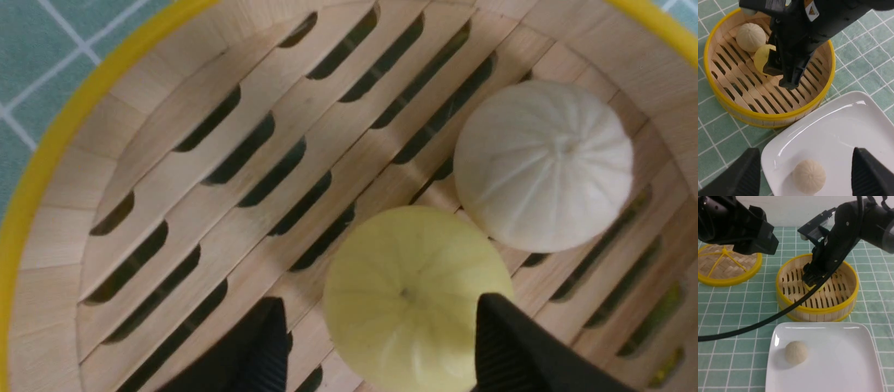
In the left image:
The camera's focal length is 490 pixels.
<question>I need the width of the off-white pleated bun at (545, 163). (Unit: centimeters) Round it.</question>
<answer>Roughly 5 cm</answer>
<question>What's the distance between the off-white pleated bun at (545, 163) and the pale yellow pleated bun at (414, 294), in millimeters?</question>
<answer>Roughly 51 mm</answer>
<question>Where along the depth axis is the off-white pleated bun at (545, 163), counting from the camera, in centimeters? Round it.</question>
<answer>Roughly 14 cm</answer>
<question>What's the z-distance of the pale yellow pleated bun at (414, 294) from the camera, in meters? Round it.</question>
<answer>Roughly 0.13 m</answer>
